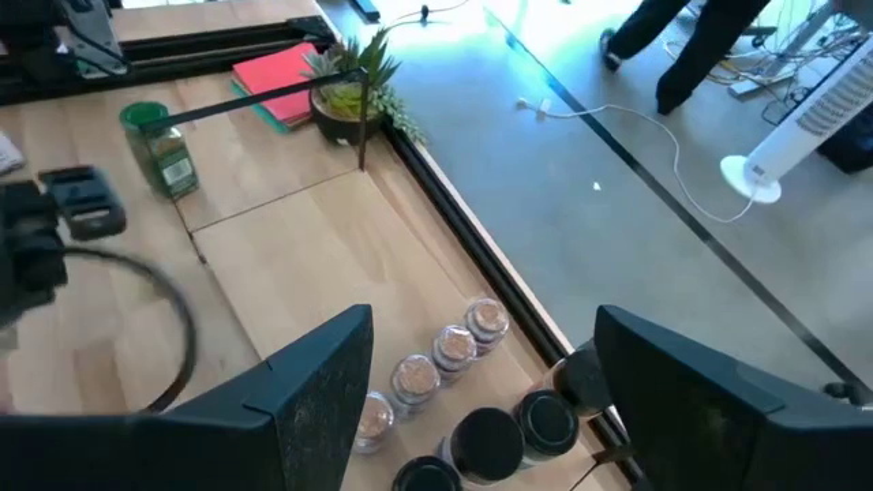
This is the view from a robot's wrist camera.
- Which way does the jar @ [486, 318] have to go in the picture to reach the potted plant? Up or down?
- up
- quick one: does the jar move right or left to get to the potted plant?
- left
- Is the jar over 2 cm wide? Reply YES or NO.
- YES
